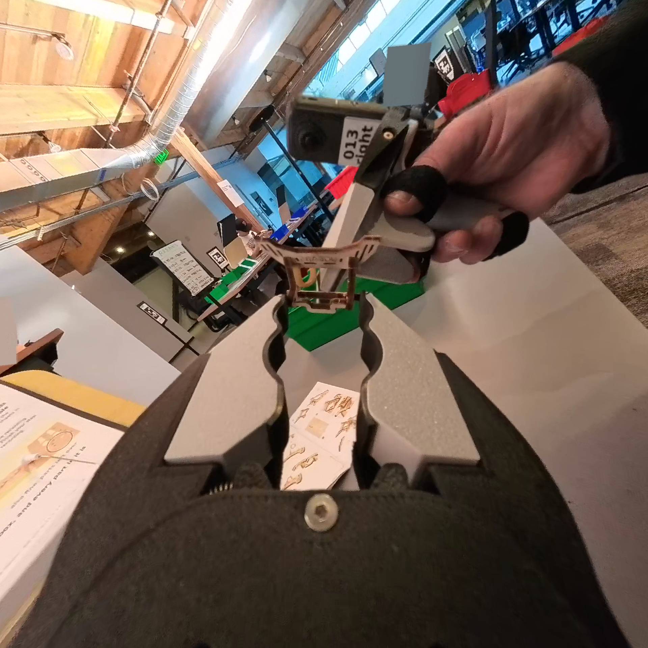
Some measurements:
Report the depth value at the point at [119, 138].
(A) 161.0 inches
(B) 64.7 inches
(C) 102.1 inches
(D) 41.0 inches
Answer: A
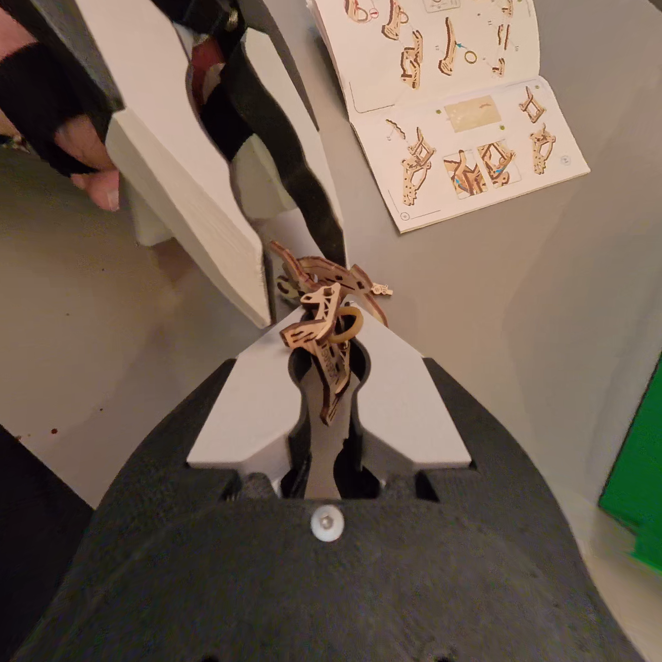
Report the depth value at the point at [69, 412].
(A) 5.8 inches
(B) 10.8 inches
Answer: A
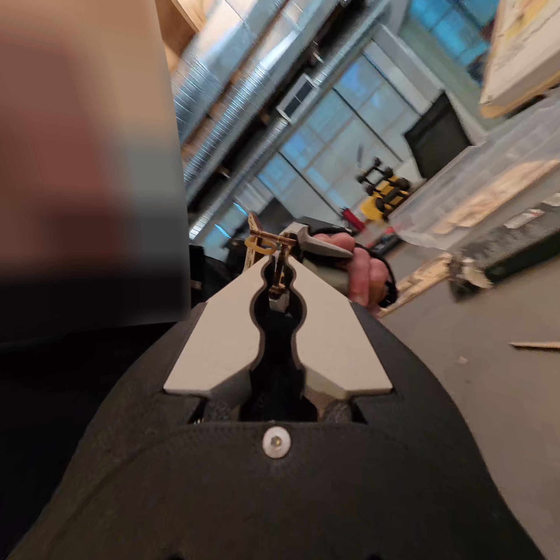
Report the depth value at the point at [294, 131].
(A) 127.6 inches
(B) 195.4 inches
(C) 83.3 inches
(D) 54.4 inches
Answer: B
